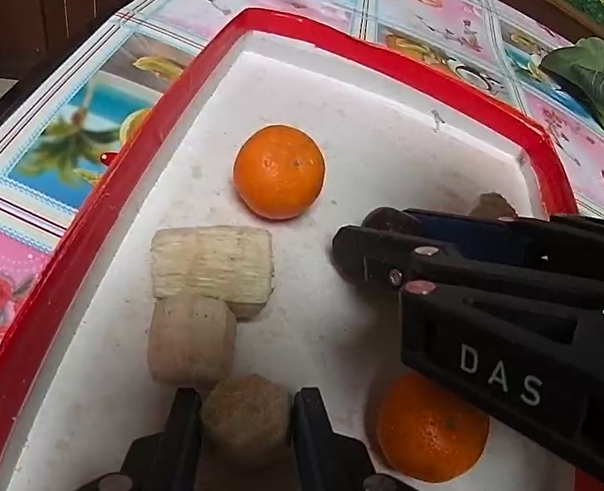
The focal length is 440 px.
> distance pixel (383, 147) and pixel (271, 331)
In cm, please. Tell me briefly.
Roughly 12 cm in a straight line.
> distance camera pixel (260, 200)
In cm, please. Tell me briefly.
16 cm.
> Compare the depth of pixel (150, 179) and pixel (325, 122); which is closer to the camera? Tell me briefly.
Pixel (150, 179) is closest.
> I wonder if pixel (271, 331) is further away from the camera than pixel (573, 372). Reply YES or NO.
YES
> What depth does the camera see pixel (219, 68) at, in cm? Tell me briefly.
Roughly 21 cm.
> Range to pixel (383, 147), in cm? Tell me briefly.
Roughly 22 cm.
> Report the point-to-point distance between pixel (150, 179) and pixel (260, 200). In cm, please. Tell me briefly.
Just about 5 cm.
